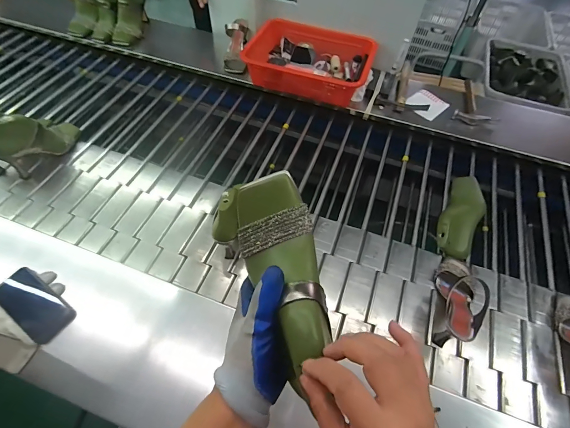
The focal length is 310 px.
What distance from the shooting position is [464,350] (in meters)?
0.65

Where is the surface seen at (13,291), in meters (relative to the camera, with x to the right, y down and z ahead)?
(-0.551, 0.158, 0.632)

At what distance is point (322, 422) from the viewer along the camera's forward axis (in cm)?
23.4

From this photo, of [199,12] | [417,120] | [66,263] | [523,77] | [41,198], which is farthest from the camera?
[523,77]

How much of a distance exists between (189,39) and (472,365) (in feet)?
6.00

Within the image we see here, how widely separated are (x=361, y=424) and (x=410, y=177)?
1041 mm

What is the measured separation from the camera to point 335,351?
24.7 cm

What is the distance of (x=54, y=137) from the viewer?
0.90 meters

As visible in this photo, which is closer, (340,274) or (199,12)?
(340,274)

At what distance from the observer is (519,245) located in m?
0.94

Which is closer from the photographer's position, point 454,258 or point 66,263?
point 66,263

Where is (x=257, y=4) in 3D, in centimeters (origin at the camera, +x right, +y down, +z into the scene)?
(-10.1, -76.8, 114.4)

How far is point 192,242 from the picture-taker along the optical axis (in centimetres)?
77.3

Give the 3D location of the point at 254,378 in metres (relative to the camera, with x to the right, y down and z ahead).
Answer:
(-0.027, 0.146, 0.277)

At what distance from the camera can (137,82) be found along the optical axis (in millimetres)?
1159

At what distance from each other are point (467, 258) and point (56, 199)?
1088 mm

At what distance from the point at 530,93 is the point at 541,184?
158.3 cm

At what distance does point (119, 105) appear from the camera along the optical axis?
1107 mm

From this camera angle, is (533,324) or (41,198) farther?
(41,198)

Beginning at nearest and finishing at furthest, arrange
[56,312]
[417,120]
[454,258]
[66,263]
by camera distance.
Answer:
1. [56,312]
2. [66,263]
3. [454,258]
4. [417,120]

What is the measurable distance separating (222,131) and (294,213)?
76.5 centimetres

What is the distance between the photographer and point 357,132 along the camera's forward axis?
1139 millimetres

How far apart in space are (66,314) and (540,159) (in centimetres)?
137.7
